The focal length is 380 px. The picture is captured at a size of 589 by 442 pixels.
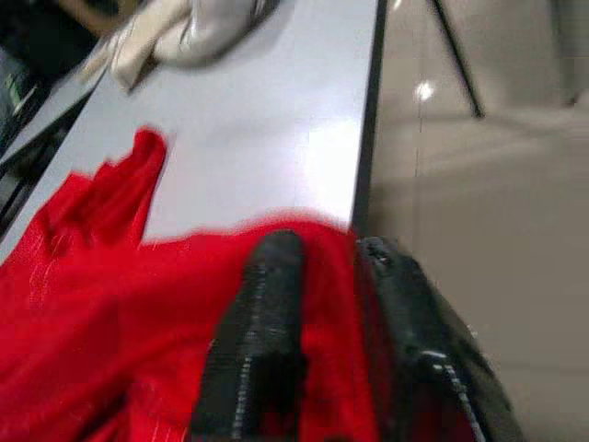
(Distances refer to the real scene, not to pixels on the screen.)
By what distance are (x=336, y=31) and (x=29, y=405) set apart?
30.9 cm

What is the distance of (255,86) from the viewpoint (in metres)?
0.339

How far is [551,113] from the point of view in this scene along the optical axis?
2.923 ft

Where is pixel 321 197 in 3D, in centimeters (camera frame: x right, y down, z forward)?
(1.6, -1.6, 22.3)

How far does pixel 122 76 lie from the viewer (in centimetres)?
58.3

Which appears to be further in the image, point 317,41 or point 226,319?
point 317,41

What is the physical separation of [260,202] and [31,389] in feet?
0.516

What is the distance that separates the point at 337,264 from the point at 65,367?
0.160 meters

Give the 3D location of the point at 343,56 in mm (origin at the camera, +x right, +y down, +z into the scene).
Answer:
(36, -124, 275)

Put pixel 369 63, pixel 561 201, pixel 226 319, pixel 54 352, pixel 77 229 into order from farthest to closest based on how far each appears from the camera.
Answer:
pixel 561 201 → pixel 77 229 → pixel 369 63 → pixel 54 352 → pixel 226 319

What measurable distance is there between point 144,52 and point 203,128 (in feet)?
0.947

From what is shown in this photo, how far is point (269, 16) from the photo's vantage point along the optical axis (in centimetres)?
39.4

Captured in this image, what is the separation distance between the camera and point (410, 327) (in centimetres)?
6.0

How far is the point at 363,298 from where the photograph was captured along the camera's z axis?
0.081 metres

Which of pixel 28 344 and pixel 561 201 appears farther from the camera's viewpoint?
pixel 561 201

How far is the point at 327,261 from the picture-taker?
3.68 inches

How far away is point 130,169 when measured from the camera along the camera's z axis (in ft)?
1.235

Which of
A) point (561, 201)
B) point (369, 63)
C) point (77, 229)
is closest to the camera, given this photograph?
point (369, 63)

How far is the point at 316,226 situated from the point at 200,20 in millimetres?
376

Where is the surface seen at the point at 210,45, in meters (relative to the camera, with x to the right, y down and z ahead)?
(-0.093, -0.197, 0.409)

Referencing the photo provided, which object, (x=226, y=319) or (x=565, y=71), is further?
(x=565, y=71)

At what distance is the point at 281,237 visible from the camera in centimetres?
8.8

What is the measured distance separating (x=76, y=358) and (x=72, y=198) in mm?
252
